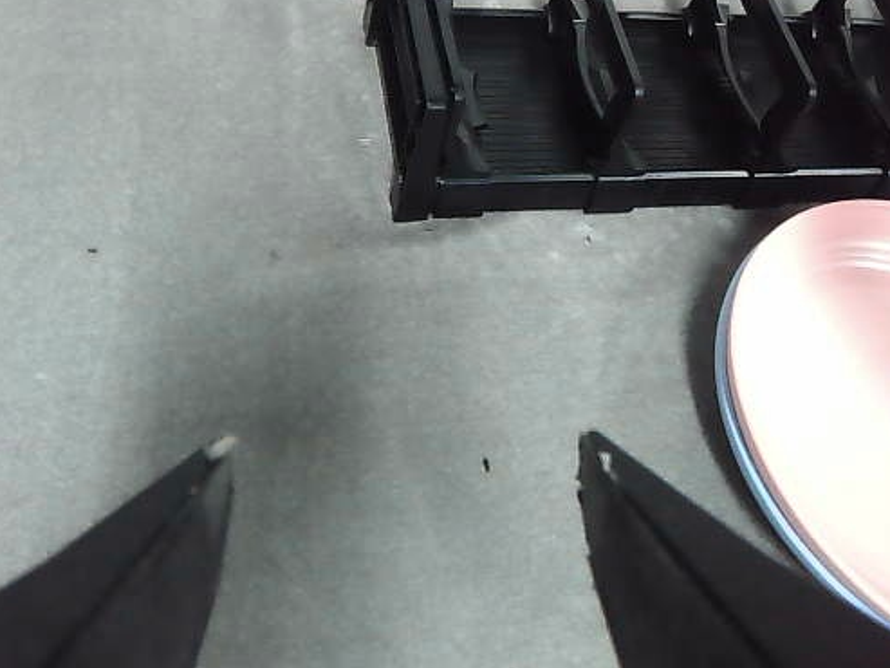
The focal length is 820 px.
Hey, can you tell whether the gripper is left or right of the rack at pixel (x=576, y=102) in this picture? Answer: Left.
In camera-relative terms, what left/right, up/down and forward/back movement carries the rack at pixel (x=576, y=102) to the position of the pink plate at pixel (x=849, y=331)? Answer: 0.120 metres right, 0.112 metres down, 0.028 metres back.
